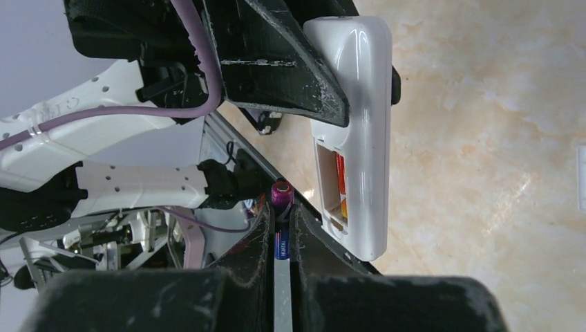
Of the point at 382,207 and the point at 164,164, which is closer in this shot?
the point at 382,207

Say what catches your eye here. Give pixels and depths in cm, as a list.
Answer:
- blue-purple battery [280,194]: 13.7 cm
- red-orange battery [340,181]: 15.9 cm
- remote [361,104]: 12.4 cm

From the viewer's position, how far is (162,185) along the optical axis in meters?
0.47

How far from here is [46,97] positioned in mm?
603

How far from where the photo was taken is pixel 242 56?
0.16 metres

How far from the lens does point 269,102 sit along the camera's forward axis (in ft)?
0.50

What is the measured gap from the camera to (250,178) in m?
0.61

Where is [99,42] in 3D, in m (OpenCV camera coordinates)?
(-0.138, -0.089, 0.209)

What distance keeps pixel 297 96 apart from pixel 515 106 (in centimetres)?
25.2

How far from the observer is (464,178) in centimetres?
32.1

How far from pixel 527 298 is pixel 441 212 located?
0.11 metres

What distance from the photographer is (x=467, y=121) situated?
0.31 m

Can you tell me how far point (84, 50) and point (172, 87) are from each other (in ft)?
0.22

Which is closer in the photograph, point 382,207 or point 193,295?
point 193,295

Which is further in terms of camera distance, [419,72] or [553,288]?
[419,72]

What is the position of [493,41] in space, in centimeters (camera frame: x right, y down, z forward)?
(19.5, -12.2, 28.7)

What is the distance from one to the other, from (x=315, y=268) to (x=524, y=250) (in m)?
0.31

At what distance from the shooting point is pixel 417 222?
0.37 meters
